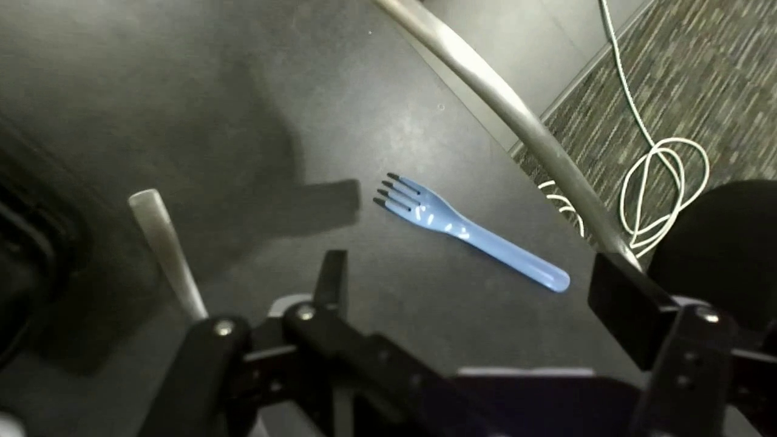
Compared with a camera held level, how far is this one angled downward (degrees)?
73
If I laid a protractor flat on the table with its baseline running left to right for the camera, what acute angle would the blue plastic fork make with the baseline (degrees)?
28
